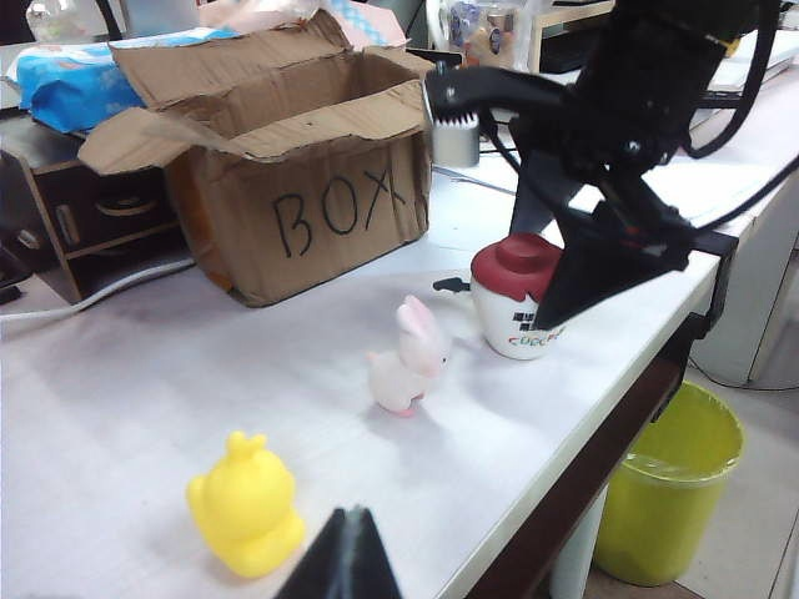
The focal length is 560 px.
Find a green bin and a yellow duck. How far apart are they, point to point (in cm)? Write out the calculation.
Green bin: pixel (664, 489), depth: about 89.8 cm
Yellow duck: pixel (251, 527), depth: about 22.9 cm
Gap across the image: about 50.9 cm
Depth gap = 89.8 - 22.9 = 66.9 cm
Total distance = sqrt(gap across the image^2 + depth gap^2) = sqrt(50.9^2 + 66.9^2) = 84.1 cm
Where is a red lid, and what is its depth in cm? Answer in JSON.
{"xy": [514, 267], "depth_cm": 32.4}
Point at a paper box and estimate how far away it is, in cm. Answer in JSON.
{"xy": [284, 134], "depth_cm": 34.6}
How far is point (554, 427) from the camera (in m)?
0.31
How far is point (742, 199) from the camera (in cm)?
56.4
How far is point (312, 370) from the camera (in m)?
0.36
